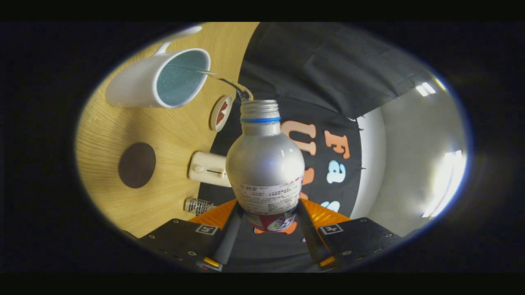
distance from camera to the silver bottle (centimeters) = 8.9
the silver bottle - width (centimeters) = 6.1
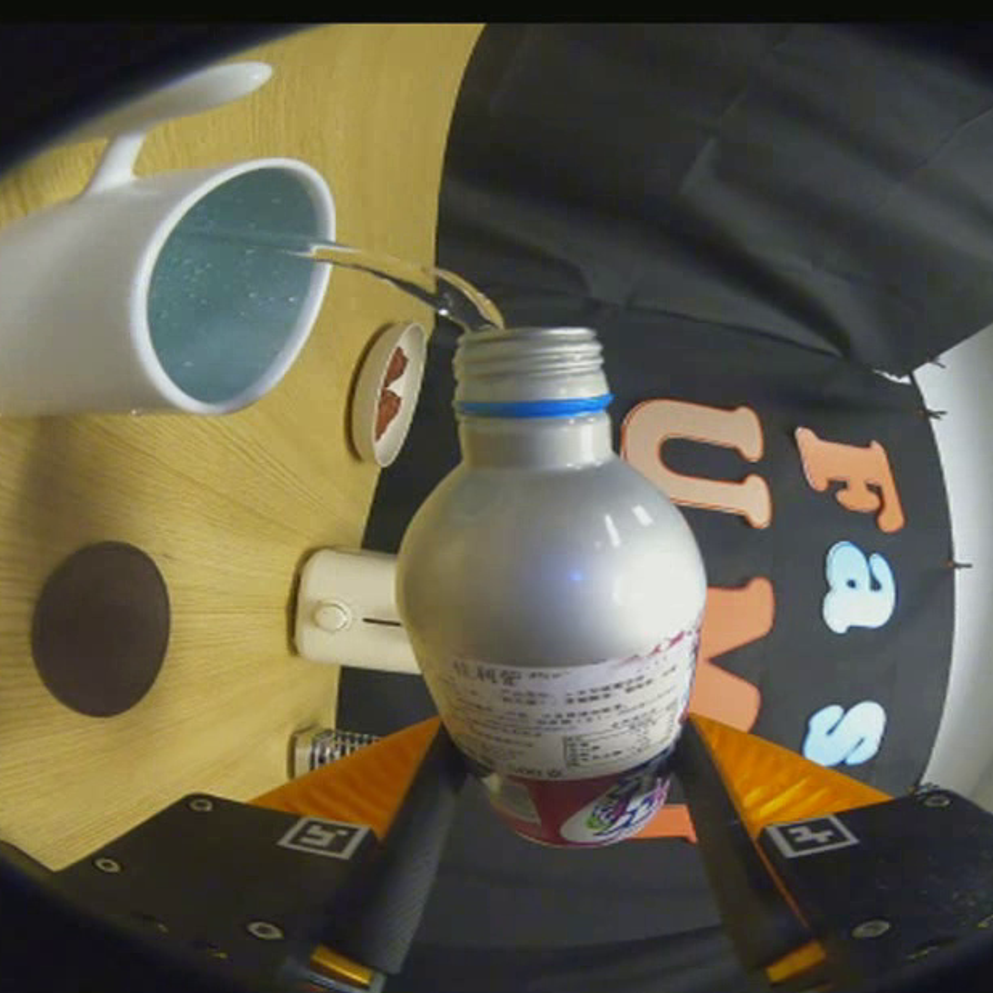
distance from camera to the dark brown round coaster (centimeters) = 16.8
